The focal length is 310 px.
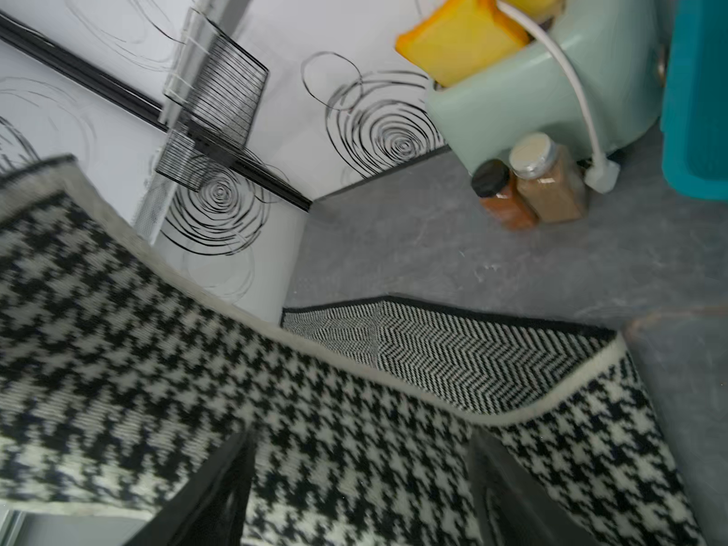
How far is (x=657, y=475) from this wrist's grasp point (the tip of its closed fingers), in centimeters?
32.0

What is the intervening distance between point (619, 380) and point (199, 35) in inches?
27.61

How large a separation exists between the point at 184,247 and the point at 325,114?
486 millimetres

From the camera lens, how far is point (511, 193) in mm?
359

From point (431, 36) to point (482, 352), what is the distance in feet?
1.171

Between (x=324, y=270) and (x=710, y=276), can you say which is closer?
(x=710, y=276)

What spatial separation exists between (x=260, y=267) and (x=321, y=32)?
0.605 metres

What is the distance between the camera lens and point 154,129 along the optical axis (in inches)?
29.82

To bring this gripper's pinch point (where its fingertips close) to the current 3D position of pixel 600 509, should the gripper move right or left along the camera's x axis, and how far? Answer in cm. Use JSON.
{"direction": "right", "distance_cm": 21.9}

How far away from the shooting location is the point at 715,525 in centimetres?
24.0

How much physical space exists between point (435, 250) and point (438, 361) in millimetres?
176

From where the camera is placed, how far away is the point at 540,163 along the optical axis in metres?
0.313

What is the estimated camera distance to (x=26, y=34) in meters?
0.597

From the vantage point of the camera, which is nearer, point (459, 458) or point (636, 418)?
point (459, 458)

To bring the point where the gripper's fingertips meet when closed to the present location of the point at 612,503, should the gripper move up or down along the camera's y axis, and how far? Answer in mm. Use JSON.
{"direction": "down", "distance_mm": 145}

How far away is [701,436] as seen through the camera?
25.7 centimetres

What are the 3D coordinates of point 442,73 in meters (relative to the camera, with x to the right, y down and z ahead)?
(0.096, -0.228, 0.375)

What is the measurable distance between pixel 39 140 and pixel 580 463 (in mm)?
1044

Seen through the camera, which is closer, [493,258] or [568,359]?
[568,359]

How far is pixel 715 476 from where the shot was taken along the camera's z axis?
0.808ft

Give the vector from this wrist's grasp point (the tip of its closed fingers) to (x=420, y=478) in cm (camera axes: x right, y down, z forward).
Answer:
(3.3, 6.2, 8.4)

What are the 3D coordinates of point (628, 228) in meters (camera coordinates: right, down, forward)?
(0.290, -0.045, 0.336)

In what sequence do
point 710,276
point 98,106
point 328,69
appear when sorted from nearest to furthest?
point 710,276 < point 328,69 < point 98,106

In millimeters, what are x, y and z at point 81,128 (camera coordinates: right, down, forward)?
(-626, -298, 672)

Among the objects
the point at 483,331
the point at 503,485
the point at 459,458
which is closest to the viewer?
the point at 503,485

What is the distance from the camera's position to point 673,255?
30.3 centimetres

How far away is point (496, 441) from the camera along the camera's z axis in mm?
83
